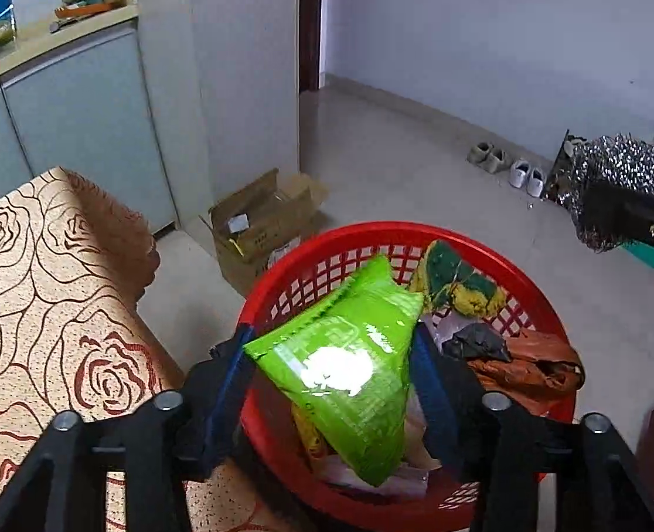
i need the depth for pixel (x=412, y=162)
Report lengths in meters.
It's 1.55 m away.
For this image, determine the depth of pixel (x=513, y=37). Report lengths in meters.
I'd estimate 1.25 m.
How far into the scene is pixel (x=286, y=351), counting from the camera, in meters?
Close to 0.10 m.
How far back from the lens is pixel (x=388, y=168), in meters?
About 1.51 m.
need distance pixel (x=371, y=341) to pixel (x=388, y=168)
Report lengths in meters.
Roughly 1.49 m in a straight line.
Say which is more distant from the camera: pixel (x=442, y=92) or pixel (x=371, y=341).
That would be pixel (x=442, y=92).
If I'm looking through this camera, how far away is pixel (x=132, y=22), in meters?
Somewhere near 0.66 m.
